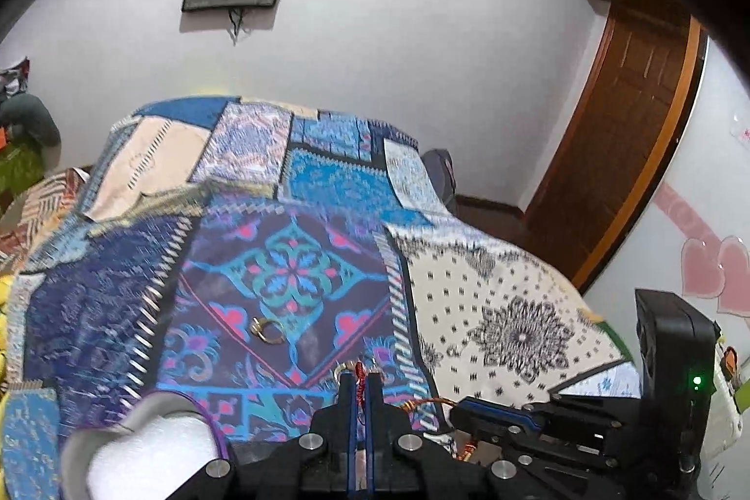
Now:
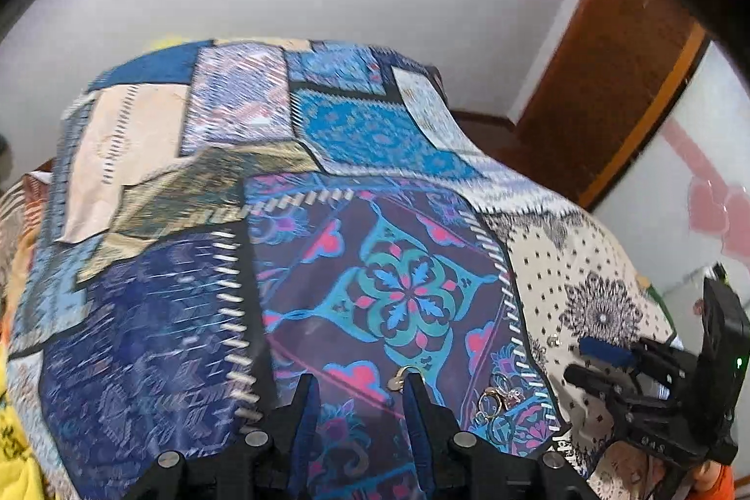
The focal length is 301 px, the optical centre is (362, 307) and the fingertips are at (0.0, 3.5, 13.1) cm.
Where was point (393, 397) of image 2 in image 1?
[251, 338]
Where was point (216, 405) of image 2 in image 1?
[132, 305]
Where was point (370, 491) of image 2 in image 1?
[201, 397]
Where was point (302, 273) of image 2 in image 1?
[219, 245]
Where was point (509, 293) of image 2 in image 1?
[397, 294]
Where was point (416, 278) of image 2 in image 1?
[302, 262]
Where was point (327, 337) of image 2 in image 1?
[220, 286]
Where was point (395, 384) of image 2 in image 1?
[254, 328]
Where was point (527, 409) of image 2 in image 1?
[394, 395]
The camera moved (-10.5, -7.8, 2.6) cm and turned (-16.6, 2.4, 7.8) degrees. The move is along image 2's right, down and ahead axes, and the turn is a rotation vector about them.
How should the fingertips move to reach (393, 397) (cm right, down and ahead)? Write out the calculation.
In image 1: (251, 338)
Lens distortion: small
Without the rotation = (251, 338) rotated by (16.6, -2.4, -7.8) degrees = (235, 266)
Shift in x = 235 - 393 = -158 px
Pixels from centre = 235 - 362 = -127 px
Depth = (focal length · move right - pixels from centre · move ahead) / shift = (301 · (-10.5) - (-127) · 2.6) / (-158) = (-3160.5 - (-330.2)) / (-158) = -2830.3 / (-158) = 17.9 cm
Right of the camera ≈ 1.9 cm
Down from the camera ≈ 5.6 cm
Offset = (right, down, depth) - fingertips = (1.9, 5.6, 17.9) - (0.0, 3.5, 13.1) = (1.9, 2.1, 4.8) cm
Would the fingertips close on that exact spot? no
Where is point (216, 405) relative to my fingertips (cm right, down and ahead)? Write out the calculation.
In image 1: (132, 305)
Lens distortion: large, but it has little effect on this depth
Without the rotation = (132, 305) rotated by (16.6, -2.4, -7.8) degrees = (100, 249)
Shift in y = 249 - 405 = -156 px
Pixels from centre = 249 - 307 = -58 px
Depth = (focal length · move down - pixels from centre · move ahead) / shift = (301 · (-7.8) - (-58) · 2.6) / (-156) = (-2347.8 - (-150.8)) / (-156) = -2197 / (-156) = 14.1 cm
Right of the camera ≈ -7.8 cm
Down from the camera ≈ 5.2 cm
Offset = (right, down, depth) - fingertips = (-7.8, 5.2, 14.1) - (0.0, 3.5, 13.1) = (-7.8, 1.7, 1.0) cm
Would the fingertips close on that exact spot? no
